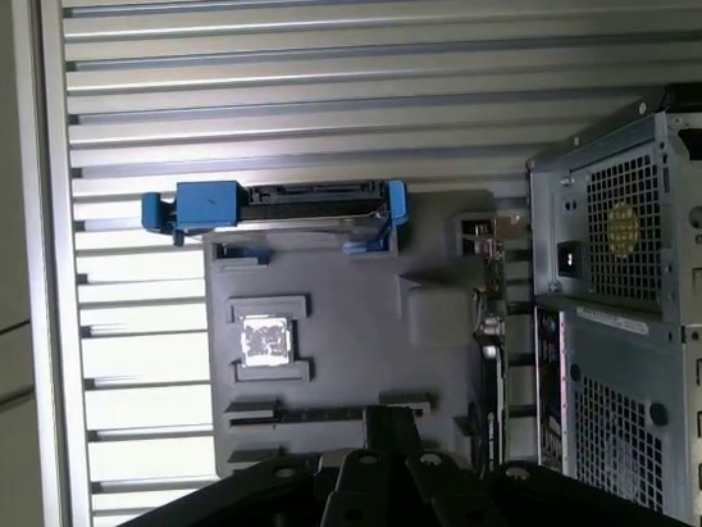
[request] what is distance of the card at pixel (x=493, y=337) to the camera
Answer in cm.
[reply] ~30.8 centimeters
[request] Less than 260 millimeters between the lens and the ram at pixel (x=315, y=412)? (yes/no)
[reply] No
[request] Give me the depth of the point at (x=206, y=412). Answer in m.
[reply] ~0.378 meters
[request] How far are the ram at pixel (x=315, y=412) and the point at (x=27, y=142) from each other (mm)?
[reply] ~292 millimeters
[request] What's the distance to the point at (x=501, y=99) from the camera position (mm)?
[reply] ~378 millimeters
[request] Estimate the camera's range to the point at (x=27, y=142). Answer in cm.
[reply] ~37.4 centimeters
